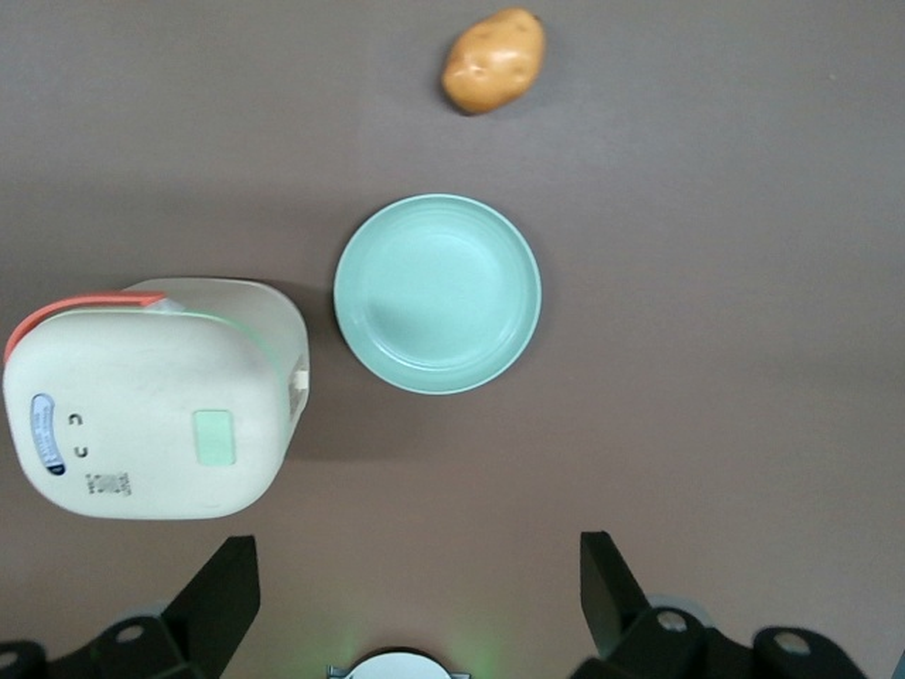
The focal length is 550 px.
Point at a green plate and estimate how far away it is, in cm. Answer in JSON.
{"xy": [439, 279], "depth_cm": 54.2}
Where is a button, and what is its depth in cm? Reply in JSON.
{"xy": [215, 449], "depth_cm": 39.0}
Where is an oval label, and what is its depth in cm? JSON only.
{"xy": [43, 403], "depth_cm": 37.1}
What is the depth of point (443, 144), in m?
0.507
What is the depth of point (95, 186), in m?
0.501
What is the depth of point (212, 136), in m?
0.494
